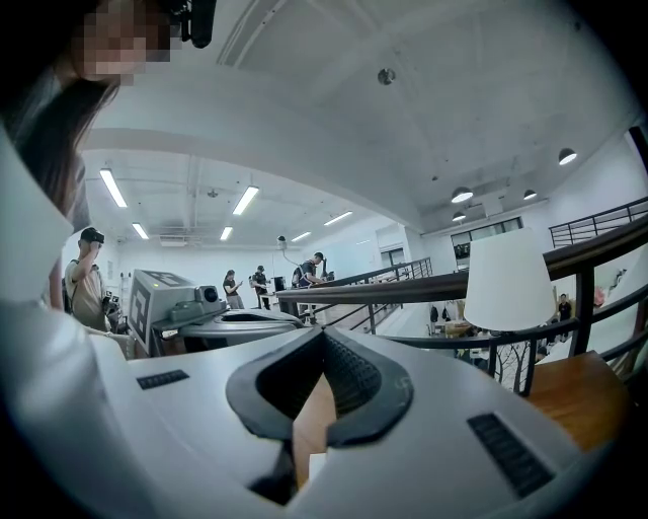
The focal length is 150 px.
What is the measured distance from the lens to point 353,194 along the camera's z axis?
208.0 cm

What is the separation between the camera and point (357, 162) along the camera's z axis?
220.0 cm

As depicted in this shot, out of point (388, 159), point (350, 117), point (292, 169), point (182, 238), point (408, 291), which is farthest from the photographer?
point (182, 238)

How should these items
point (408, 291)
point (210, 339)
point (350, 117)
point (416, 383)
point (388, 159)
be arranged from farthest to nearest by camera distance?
point (388, 159)
point (350, 117)
point (408, 291)
point (210, 339)
point (416, 383)

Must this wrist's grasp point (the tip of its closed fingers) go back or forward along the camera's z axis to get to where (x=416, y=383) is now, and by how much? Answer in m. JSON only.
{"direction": "back", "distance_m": 0.062}

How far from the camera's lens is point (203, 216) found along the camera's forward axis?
12.587ft

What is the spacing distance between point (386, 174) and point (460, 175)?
2357 millimetres

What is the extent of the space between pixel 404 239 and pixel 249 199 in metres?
4.035

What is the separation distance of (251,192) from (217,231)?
10.811ft

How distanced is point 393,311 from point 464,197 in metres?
2.811

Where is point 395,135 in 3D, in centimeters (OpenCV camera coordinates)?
(125.9, -216.0, 221.5)

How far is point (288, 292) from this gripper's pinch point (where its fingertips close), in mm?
878

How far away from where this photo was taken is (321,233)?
5401mm

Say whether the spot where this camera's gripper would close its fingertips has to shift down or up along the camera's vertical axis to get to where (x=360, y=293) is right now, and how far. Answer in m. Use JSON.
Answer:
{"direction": "down", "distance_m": 0.093}

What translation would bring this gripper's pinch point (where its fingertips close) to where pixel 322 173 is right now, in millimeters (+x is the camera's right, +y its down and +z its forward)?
(-28, -990, 1545)

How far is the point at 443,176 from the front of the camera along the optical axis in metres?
3.139

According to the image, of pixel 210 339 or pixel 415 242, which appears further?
pixel 415 242

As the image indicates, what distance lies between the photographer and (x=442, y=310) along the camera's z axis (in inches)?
185.68

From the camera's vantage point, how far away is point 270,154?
1217 millimetres

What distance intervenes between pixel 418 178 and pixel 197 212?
6066mm

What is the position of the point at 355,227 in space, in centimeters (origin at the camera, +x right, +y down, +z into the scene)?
(99.1, -89.9, 491.4)

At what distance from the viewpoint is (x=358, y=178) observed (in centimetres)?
216.0

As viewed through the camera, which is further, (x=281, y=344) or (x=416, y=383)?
(x=281, y=344)

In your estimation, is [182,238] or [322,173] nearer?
[322,173]

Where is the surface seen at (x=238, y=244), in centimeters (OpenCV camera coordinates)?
(-310.4, -36.5, 503.9)

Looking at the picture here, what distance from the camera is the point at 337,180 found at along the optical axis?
5.968ft

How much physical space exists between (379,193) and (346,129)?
1.225 meters
